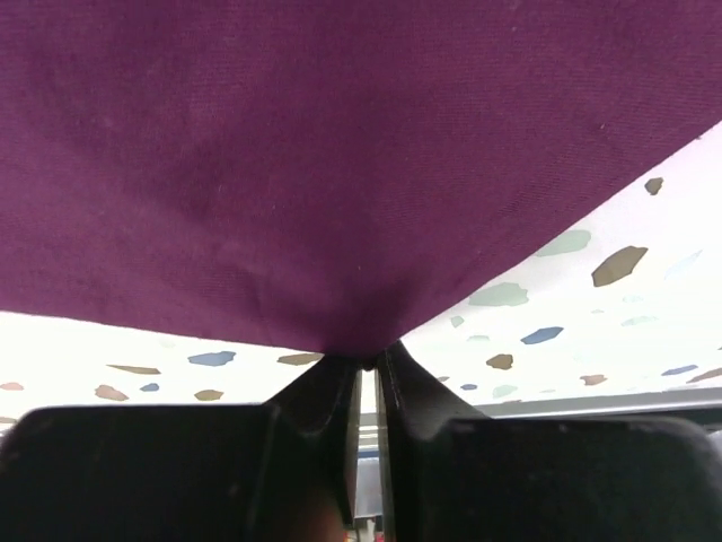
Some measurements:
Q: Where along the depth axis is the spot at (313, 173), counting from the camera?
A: 8.2cm or so.
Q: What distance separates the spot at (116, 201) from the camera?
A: About 8.4cm from the camera.
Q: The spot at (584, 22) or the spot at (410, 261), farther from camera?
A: The spot at (410, 261) is more distant.
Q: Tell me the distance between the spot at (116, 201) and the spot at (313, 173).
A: That's roughly 3.8cm.
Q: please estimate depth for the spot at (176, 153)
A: It's 7.6cm away.
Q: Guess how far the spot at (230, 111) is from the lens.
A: 7.0cm.
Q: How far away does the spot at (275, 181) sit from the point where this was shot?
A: It's 8.3cm away.
